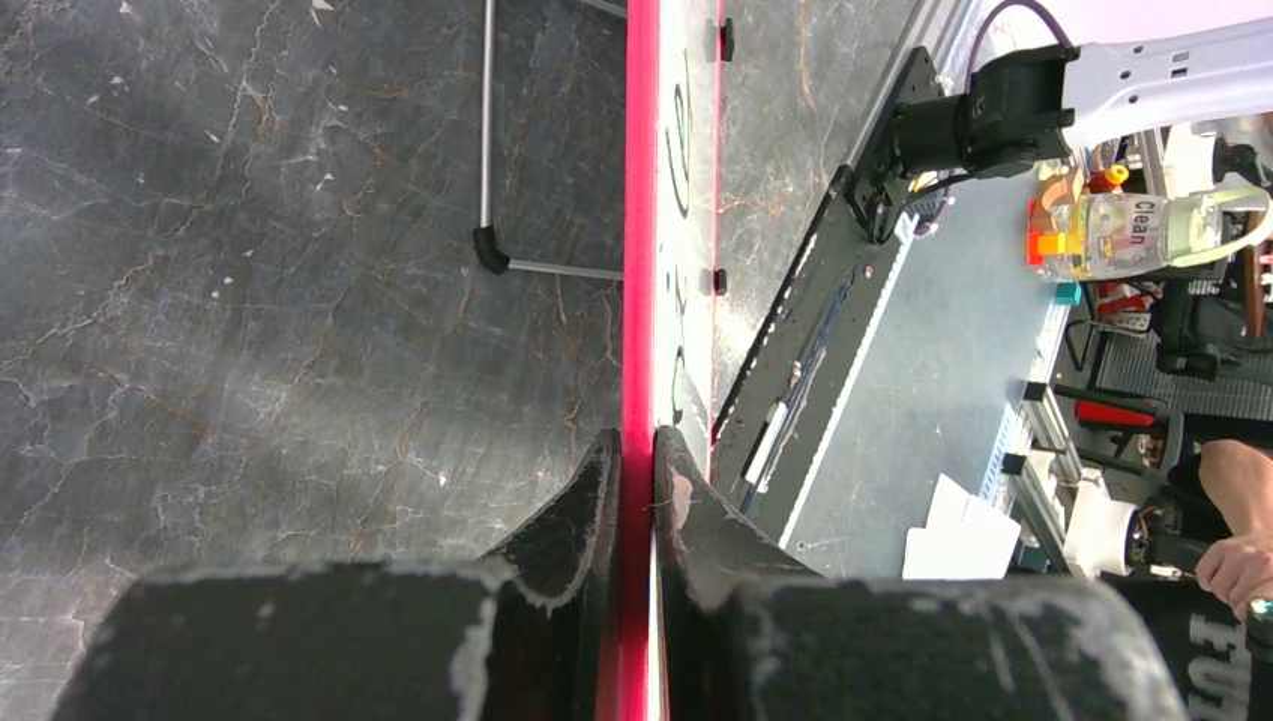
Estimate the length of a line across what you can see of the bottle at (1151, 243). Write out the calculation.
True span ≈ 9.4 cm
Opposite edges: (1150, 196), (1152, 270)
Span in pixels = √((1152 − 1150)² + (270 − 196)²) = 74 px
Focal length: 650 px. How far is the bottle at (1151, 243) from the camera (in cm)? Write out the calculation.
Distance = focal length × true span / span in pixels = 650 × 9.4 / 74 = 82.6 cm
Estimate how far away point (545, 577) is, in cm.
7.2
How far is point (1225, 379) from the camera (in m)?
3.33
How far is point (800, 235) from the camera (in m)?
0.52
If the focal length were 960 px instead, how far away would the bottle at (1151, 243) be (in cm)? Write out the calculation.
Distance = focal length × true span / span in pixels = 960 × 9.4 / 74 = 121.9 cm
